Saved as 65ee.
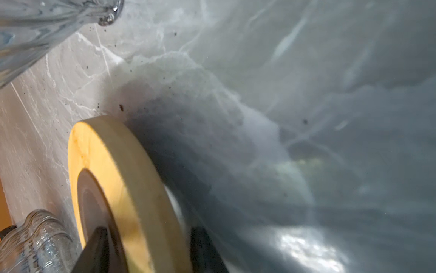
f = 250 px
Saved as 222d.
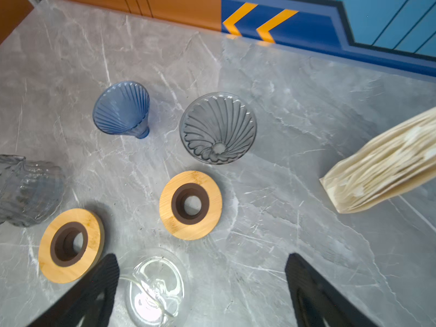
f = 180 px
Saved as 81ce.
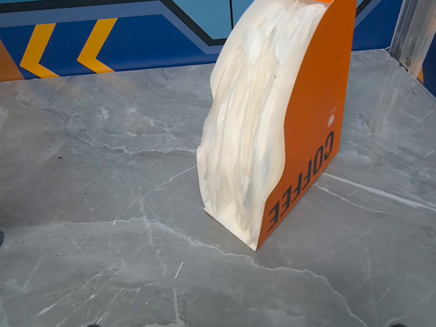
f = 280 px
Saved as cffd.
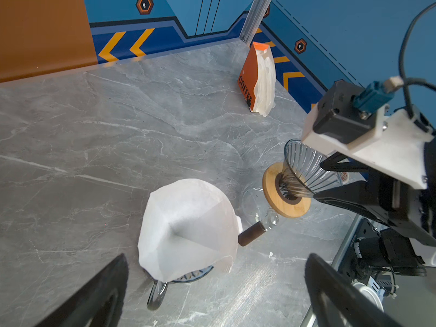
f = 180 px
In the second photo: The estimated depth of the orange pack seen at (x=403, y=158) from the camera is 8.9 in.
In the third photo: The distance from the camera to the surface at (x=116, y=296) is 7.4 in.
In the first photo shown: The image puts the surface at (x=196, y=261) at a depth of 3.4 in.
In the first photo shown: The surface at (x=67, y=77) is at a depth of 6.0 in.
